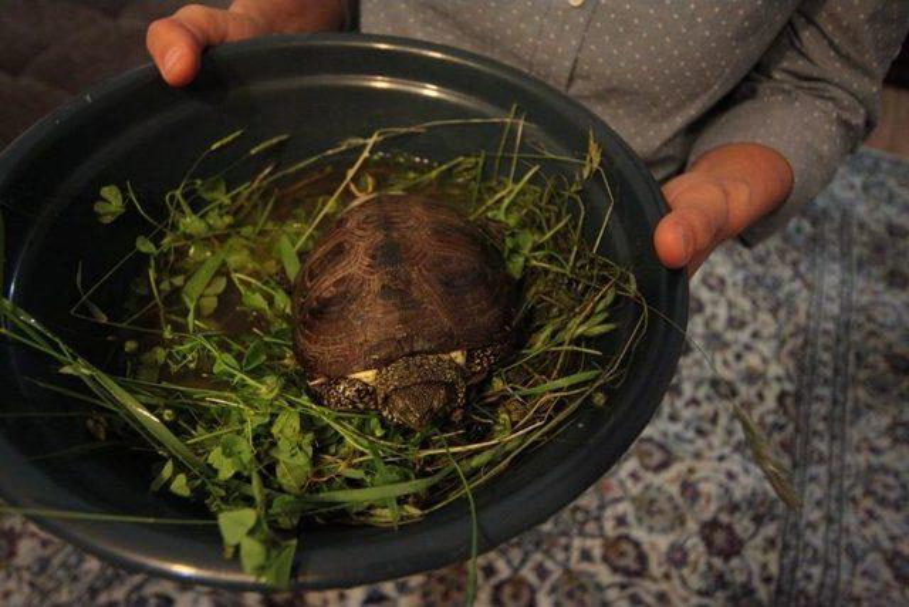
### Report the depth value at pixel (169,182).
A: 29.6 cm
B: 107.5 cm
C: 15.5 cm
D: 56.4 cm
D

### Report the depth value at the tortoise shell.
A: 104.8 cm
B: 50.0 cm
B

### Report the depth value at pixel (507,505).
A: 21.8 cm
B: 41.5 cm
B

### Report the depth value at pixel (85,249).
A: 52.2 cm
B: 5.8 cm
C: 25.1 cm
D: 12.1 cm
A

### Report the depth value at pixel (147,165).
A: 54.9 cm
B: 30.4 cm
A

